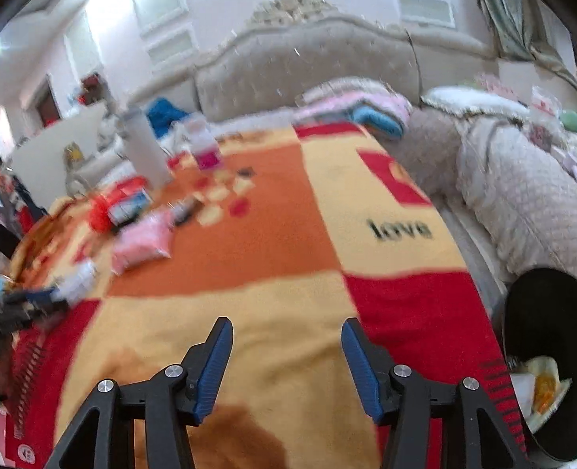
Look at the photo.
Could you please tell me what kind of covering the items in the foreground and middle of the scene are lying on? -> They are lying on a colourful cloth with orange, yellow and red patches.
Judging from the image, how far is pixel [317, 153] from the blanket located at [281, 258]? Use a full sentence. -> The distance of pixel [317, 153] from the blanket located at [281, 258] is about 0.238 m.
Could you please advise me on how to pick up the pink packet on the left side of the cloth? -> Grip it gently by its edges and lift it straight up, so that you neither crush it nor drag the cloth.
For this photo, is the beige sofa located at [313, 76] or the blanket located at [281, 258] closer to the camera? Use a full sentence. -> Of the beige sofa located at [313, 76] and the blanket located at [281, 258], nearest the camera position is the blanket.
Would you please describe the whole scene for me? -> A surface covered with a patterned cloth in warm colours stretches away from the camera, with a few small items gathered towards its far left. Behind it is a pale, padded sofa with folded fabrics on it, and there is a dark, open container at the right edge. Black gripper fingers are visible at the bottom of the view.
